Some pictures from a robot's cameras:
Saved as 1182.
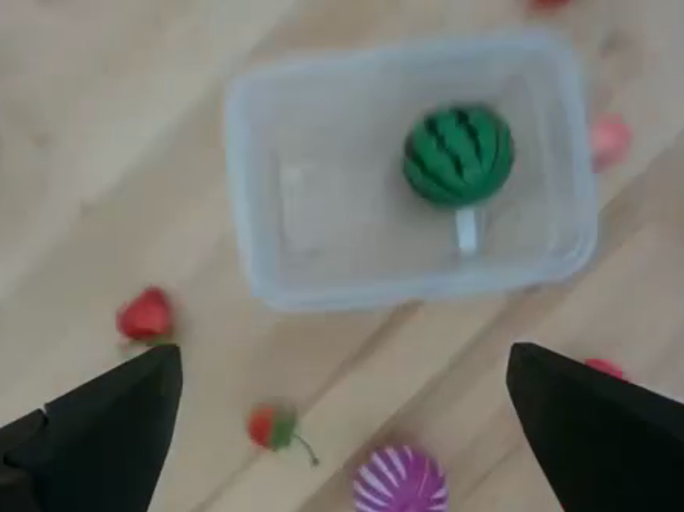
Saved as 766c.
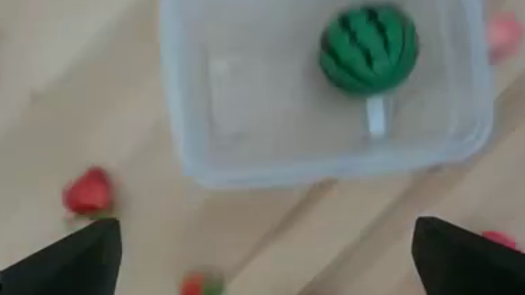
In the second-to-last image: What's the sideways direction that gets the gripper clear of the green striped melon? left
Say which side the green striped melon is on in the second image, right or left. right
